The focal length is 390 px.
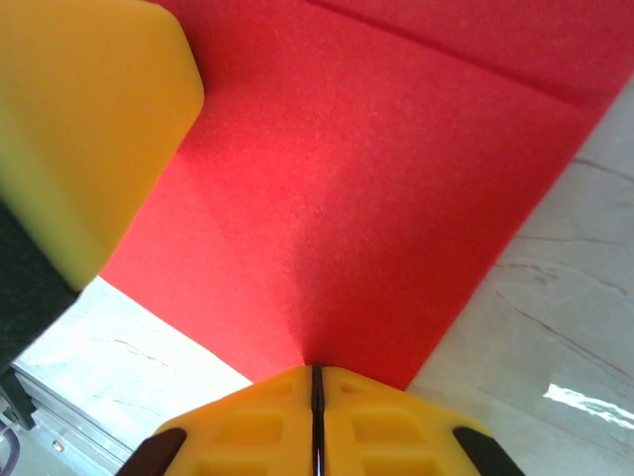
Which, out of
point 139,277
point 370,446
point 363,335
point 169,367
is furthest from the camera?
point 169,367

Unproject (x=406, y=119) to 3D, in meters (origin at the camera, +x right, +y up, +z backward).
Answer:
(0.013, 0.017, -0.054)

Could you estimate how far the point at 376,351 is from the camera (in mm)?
79

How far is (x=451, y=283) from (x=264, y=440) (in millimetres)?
43

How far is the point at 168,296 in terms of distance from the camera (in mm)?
108

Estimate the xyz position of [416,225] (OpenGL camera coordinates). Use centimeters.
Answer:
(1.6, 0.2, -6.1)

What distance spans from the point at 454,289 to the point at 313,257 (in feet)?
0.09

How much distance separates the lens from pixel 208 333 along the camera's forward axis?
0.11 metres

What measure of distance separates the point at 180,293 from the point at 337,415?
0.06 m

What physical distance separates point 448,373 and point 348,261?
29 mm

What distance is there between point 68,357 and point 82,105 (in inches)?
7.22

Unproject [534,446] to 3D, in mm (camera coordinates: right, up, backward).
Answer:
(41, -39, -72)

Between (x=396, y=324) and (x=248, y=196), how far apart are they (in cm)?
3.7

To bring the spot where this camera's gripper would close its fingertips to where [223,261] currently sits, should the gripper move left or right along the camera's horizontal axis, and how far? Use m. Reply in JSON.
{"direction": "left", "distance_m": 0.022}

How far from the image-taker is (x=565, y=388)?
63 mm

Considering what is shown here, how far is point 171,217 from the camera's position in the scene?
8.9 centimetres

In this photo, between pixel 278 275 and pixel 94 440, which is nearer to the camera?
pixel 278 275

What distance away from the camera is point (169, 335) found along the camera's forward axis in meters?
0.12

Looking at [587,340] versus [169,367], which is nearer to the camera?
[587,340]

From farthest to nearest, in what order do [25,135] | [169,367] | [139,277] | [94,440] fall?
[94,440] → [169,367] → [139,277] → [25,135]

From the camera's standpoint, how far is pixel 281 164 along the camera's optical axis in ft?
0.22

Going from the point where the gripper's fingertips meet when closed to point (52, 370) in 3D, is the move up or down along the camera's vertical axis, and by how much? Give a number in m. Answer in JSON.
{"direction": "down", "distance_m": 0.037}

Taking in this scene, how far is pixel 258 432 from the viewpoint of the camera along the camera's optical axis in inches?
2.79

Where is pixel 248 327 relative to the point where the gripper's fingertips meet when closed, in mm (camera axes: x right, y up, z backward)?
(-17, 13, -4)

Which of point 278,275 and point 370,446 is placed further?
point 278,275

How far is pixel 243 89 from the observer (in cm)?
6.3

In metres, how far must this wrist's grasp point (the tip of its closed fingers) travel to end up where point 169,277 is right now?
0.05
